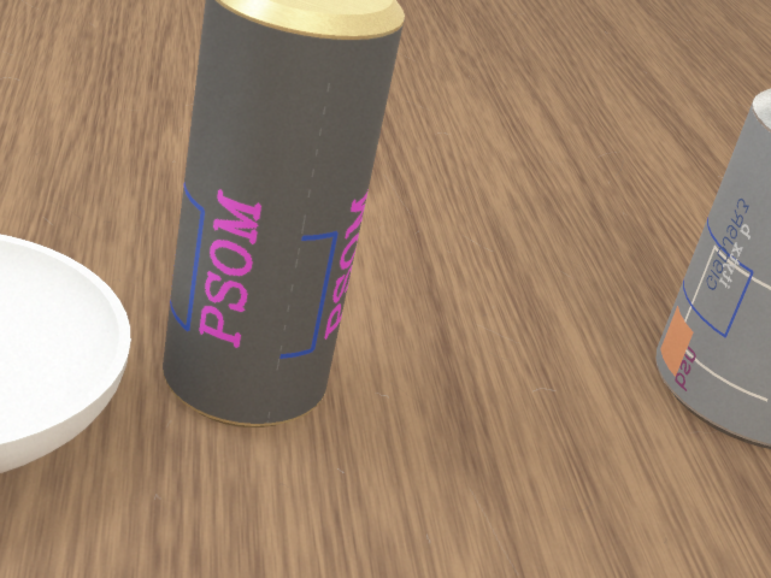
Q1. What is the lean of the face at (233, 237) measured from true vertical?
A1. 0°

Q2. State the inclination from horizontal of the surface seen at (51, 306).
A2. 49°

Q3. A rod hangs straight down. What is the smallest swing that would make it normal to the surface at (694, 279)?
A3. 90°

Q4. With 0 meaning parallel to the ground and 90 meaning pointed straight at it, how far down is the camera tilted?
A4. 31°

